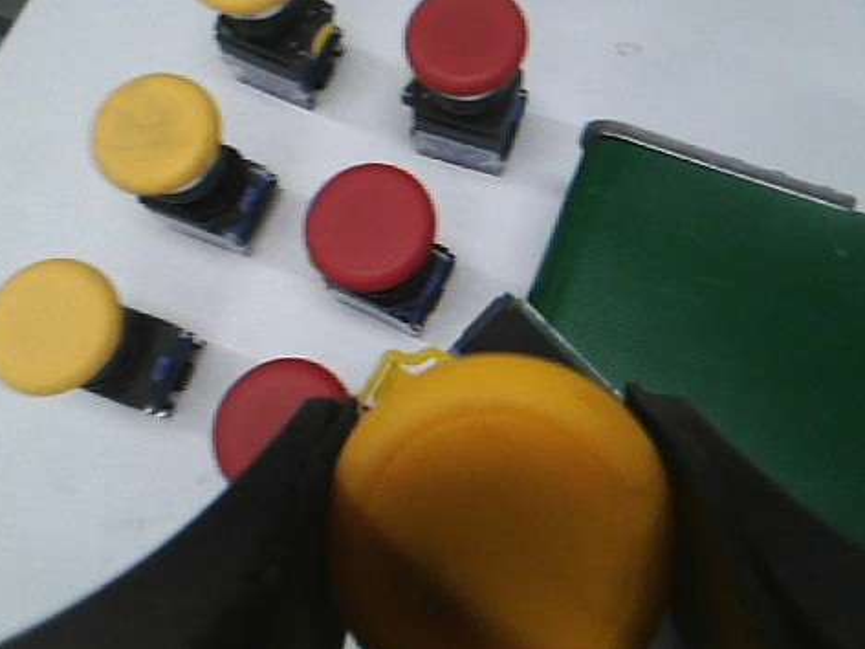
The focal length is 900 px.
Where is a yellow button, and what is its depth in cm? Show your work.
Position in the image: (52, 329)
Edge pixels: (24, 270), (81, 385)
Size in the image = √((81 - 24)² + (385 - 270)²) = 128 px
True size ≈ 3.7 cm
Depth = focal length × true size / size in the image = 900 × 3.7 / 128 = 26.0 cm
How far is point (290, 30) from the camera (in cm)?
31.2
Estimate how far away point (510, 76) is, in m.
0.27
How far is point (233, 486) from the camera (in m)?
0.10
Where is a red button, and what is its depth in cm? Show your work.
Position in the image: (468, 30)
Edge pixels: (405, 39), (526, 39)
Size in the image = 526 - 405 = 121 px
True size ≈ 3.7 cm
Depth = focal length × true size / size in the image = 900 × 3.7 / 121 = 27.5 cm
